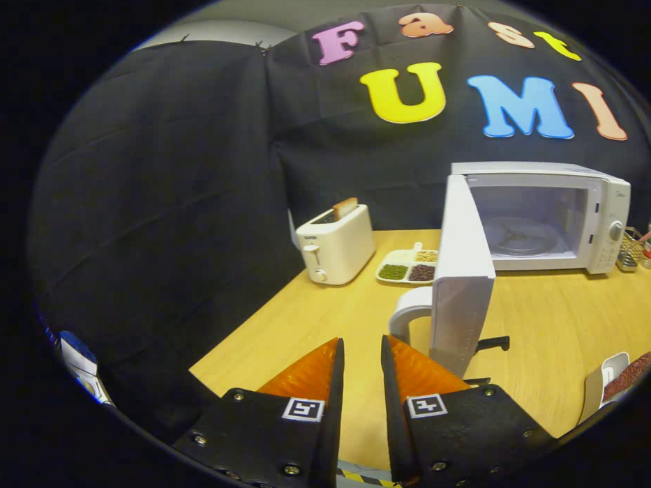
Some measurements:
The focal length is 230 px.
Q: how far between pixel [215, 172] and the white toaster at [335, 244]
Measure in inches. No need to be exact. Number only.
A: 22
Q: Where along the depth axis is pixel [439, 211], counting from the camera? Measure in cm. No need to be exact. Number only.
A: 74
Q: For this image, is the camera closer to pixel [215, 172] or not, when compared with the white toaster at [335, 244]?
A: no
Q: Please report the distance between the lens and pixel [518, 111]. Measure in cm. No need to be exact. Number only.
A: 41
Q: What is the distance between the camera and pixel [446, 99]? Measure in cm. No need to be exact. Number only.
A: 55
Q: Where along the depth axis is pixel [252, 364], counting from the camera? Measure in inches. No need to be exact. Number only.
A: 13
